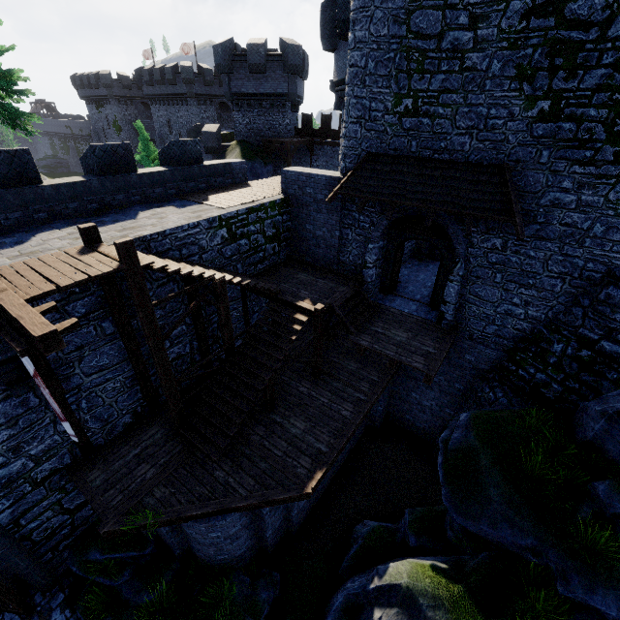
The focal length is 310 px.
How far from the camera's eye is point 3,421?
24.5 feet

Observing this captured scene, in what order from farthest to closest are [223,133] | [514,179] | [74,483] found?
[223,133], [74,483], [514,179]

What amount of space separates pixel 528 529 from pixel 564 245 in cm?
738

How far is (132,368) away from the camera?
32.1ft

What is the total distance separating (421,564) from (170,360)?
9.61 meters

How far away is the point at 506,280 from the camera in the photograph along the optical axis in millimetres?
9898

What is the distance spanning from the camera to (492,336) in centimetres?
1091

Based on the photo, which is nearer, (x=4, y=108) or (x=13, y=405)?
(x=13, y=405)

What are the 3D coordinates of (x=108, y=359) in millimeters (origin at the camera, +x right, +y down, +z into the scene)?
(-5887, 1461, 9078)

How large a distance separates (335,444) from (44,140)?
349 feet

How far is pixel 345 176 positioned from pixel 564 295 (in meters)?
8.08

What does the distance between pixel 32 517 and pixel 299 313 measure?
383 inches

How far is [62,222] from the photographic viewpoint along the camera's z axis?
31.8 ft

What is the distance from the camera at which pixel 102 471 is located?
29.9 feet

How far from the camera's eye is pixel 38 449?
8320mm

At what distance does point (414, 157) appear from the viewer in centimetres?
991

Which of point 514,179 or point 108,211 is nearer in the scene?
point 514,179

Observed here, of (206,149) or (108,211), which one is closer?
(108,211)

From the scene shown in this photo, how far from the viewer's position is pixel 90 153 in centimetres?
1035

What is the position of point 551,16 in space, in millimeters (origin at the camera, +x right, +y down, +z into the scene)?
(5488, -6654, 7039)

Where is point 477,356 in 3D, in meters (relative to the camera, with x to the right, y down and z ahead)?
(6.17, 1.70, 11.45)

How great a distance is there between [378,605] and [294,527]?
366cm

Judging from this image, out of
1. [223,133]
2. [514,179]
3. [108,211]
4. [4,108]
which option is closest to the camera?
[514,179]
